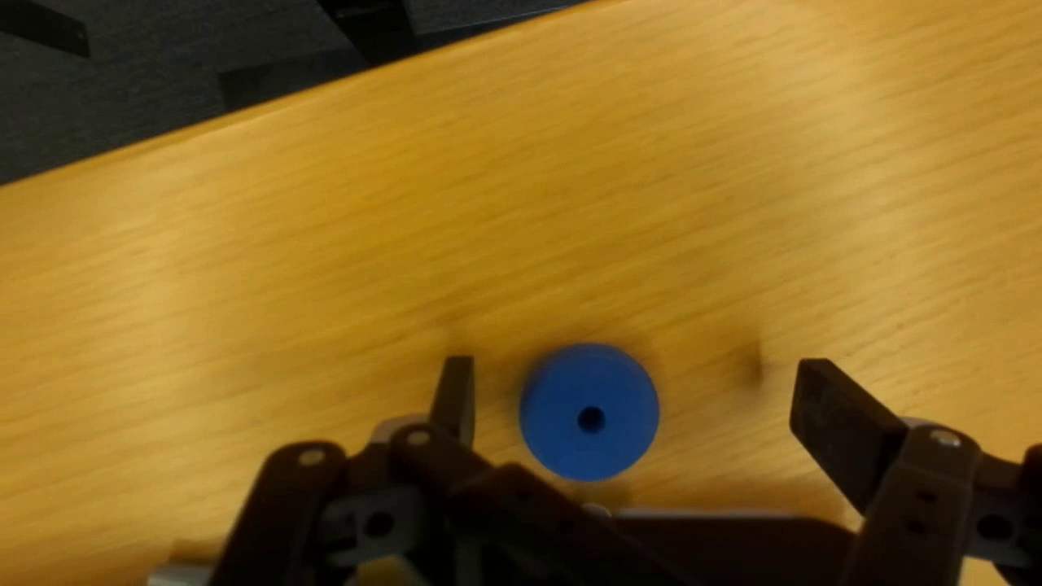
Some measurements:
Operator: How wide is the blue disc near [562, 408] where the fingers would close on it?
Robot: Roughly 3.8 cm
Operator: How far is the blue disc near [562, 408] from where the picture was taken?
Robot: Roughly 16.1 cm
